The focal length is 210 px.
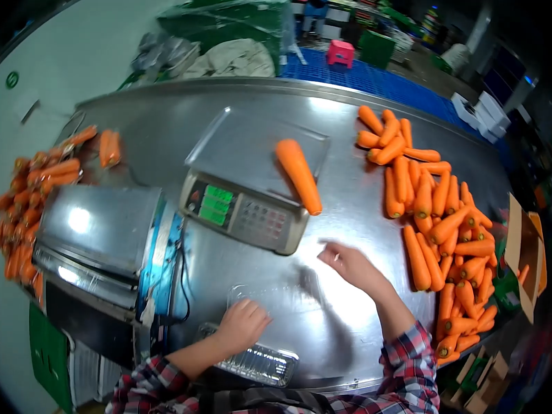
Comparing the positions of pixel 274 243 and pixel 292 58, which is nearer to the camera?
pixel 274 243

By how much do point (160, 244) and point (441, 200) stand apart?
2.576 feet

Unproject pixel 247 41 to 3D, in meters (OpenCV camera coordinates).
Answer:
(-0.222, -1.333, 1.313)

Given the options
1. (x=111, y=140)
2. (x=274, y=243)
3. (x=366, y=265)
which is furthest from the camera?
(x=111, y=140)

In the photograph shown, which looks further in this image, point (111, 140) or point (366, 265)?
point (111, 140)

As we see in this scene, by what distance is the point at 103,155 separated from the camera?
22.15 inches

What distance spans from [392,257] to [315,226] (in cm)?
24.6

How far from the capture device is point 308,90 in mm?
804

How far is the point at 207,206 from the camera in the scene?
0.526 meters

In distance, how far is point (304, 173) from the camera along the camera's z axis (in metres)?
0.444

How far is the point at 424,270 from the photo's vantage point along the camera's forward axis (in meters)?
0.477

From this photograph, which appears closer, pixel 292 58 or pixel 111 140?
pixel 111 140

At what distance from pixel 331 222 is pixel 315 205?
0.160m

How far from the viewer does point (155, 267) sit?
38.0 centimetres

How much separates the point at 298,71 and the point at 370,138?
1.717 metres

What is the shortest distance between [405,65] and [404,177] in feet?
8.748

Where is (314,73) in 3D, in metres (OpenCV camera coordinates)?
(0.421, -1.422, 1.912)

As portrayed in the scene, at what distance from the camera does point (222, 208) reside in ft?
1.718

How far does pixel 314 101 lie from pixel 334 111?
0.106 metres

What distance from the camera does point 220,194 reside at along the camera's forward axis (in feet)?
1.708

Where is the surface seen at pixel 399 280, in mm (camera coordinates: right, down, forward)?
(354, 209, 506)

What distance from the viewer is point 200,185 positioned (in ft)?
1.713

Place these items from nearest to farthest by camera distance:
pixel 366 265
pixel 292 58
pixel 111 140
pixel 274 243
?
pixel 366 265 < pixel 274 243 < pixel 111 140 < pixel 292 58
